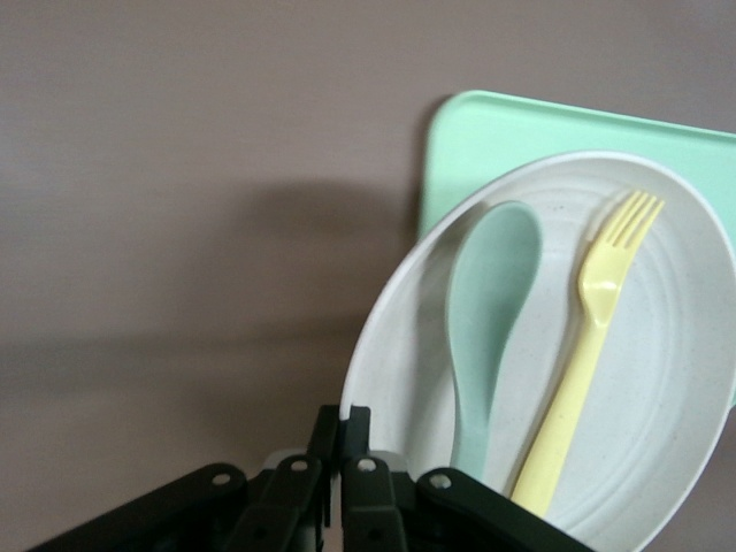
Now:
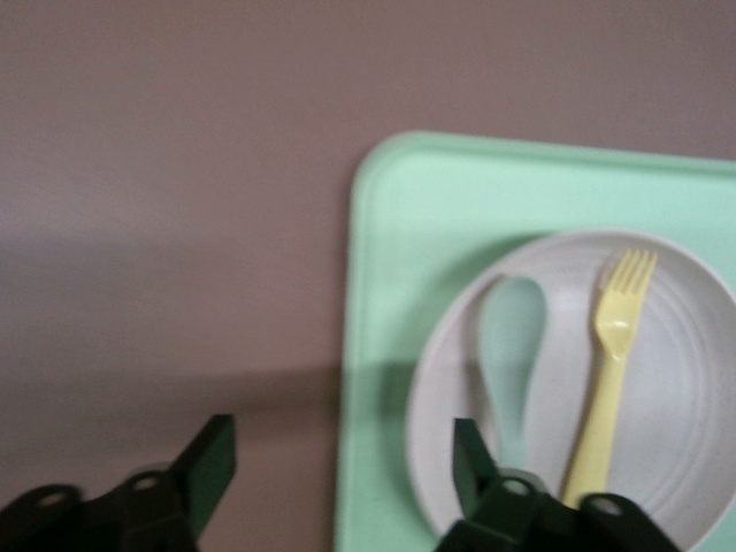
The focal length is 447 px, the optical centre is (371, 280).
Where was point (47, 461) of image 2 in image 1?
[182, 345]
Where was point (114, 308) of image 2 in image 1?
[236, 220]
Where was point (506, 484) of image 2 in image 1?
on the gripper
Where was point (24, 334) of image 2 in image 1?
[162, 240]
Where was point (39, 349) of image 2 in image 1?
[175, 253]
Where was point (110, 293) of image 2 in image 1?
[233, 207]
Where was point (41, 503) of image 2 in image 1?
on the gripper
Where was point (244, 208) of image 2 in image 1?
[338, 140]
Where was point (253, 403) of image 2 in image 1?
[341, 295]
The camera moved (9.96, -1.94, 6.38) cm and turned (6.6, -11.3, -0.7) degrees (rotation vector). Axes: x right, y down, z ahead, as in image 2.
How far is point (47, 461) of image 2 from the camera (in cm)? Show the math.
Same point in image 1: (182, 345)
Lens distortion: small
Corrected for the turn = (182, 345) rotated by (-6.6, 11.3, 0.7) degrees = (275, 391)
Disparity in x = 275 - 47 = 228 px
Pixels from centre = 275 - 371 = -96 px
Depth = (focal length × move right - pixels from centre × move ahead) / disparity = (447 × 9.96 - (-96) × 6.38) / 228 = (4452.12 - (-612.48)) / 228 = 5064.6 / 228 = 22.2 cm
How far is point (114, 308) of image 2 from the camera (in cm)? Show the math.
Same point in image 1: (236, 220)
Lens distortion: small
Corrected for the turn = (236, 220) rotated by (-6.6, 11.3, 0.7) degrees = (329, 272)
Disparity in x = 329 - 114 = 215 px
Pixels from centre = 329 - 371 = -42 px
Depth = (focal length × move right - pixels from centre × move ahead) / disparity = (447 × 9.96 - (-42) × 6.38) / 215 = (4452.12 - (-267.96)) / 215 = 4720.08 / 215 = 22.0 cm
